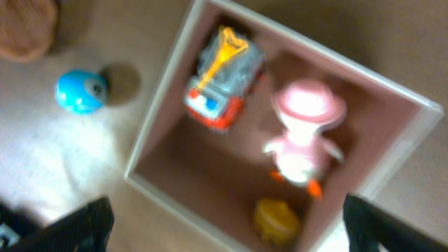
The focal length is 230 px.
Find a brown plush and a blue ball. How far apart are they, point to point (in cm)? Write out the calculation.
Brown plush: at (29, 16), depth ≈ 28.7 cm
Blue ball: at (81, 86), depth ≈ 28.1 cm
Offset in the image plane ≈ 11.5 cm
Depth offset = 28.7 − 28.1 = 0.6 cm
Straight-line distance = √(offset in the image plane² + depth offset²) = √(11.5² + 0.6²) = 11.5 cm
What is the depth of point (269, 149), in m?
0.254
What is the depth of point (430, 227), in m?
0.245
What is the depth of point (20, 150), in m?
0.399
